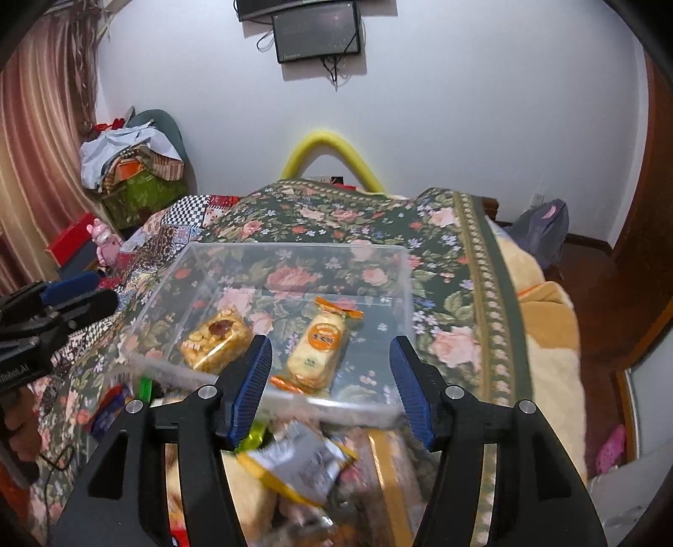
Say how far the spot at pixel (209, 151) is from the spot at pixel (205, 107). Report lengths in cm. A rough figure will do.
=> 29 centimetres
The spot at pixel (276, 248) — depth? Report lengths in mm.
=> 268 millimetres
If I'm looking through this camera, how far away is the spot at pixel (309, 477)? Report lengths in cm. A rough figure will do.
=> 13 centimetres
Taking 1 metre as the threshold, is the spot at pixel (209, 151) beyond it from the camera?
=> yep
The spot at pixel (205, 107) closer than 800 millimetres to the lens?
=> nope
